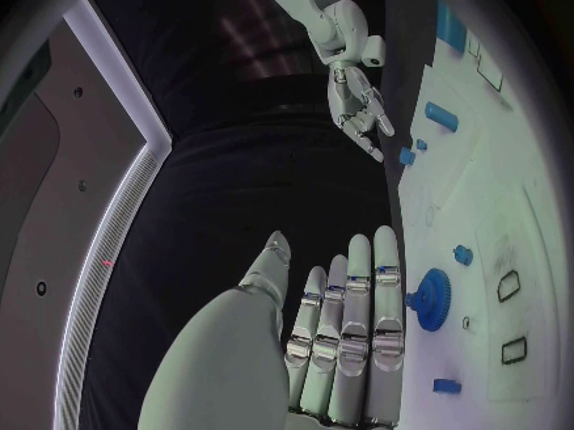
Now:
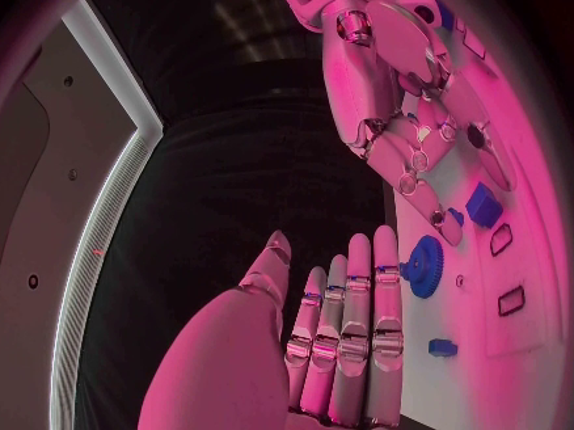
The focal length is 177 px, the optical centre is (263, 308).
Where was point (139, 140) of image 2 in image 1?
[148, 154]
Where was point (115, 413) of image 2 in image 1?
[120, 423]
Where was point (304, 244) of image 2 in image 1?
[311, 263]
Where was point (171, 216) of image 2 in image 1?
[178, 231]
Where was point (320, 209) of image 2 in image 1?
[327, 226]
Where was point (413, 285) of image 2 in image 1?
[420, 318]
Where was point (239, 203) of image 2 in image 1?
[246, 220]
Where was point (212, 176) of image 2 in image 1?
[220, 191]
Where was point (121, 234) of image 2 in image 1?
[129, 245]
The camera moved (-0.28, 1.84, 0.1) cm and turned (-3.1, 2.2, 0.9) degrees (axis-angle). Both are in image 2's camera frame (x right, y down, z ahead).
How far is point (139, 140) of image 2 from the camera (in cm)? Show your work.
Match in image 1: (148, 154)
Lens distortion: too large to triangulate
Depth ≈ 102.9 cm
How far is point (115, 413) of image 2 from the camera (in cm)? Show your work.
Match in image 1: (120, 423)
Lens distortion: too large to triangulate
Depth ≈ 65.4 cm
